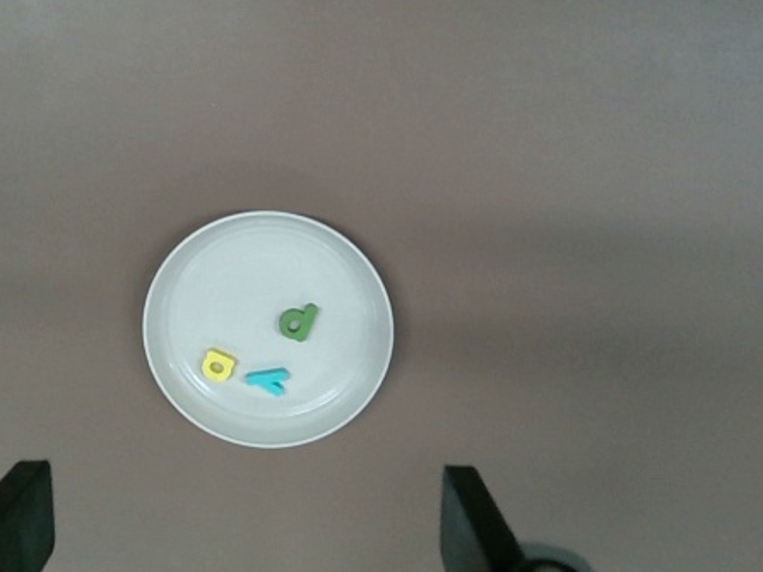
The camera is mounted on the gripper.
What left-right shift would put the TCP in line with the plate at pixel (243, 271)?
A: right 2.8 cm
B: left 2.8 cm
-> B
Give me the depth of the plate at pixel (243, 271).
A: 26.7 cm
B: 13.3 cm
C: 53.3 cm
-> C
